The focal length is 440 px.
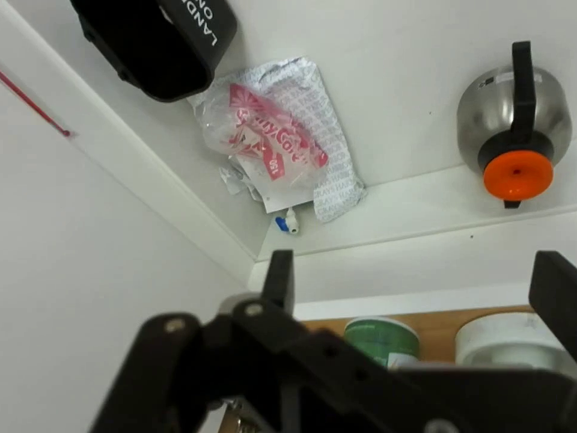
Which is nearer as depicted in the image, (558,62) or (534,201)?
(558,62)

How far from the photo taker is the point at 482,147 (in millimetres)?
619

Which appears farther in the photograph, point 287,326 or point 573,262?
point 573,262

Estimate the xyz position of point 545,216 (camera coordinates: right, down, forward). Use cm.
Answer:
(40.9, 0.0, 66.9)

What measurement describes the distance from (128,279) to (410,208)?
0.504 m

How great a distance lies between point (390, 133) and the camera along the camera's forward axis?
0.810 m

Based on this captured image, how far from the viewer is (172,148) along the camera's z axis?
822 millimetres

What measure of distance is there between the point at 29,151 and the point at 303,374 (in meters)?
0.654

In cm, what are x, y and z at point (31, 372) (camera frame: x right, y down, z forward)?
(-32.1, 19.6, 58.6)

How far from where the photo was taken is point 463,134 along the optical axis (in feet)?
2.150

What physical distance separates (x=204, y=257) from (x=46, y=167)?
12.16 inches

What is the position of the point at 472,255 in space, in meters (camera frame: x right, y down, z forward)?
(0.299, 0.064, 0.692)

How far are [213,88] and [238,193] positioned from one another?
0.786 ft

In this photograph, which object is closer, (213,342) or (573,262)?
(213,342)

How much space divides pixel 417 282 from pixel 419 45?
0.378 metres

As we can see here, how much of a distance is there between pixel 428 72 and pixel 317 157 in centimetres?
24.0

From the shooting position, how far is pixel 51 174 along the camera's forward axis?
2.126ft

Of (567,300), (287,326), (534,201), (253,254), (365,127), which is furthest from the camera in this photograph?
(253,254)

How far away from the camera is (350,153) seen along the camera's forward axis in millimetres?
874

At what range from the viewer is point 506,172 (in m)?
0.592

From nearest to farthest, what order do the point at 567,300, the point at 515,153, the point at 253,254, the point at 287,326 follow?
1. the point at 287,326
2. the point at 567,300
3. the point at 515,153
4. the point at 253,254

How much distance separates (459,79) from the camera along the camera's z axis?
69.7 centimetres

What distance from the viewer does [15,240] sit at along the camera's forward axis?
1.960ft
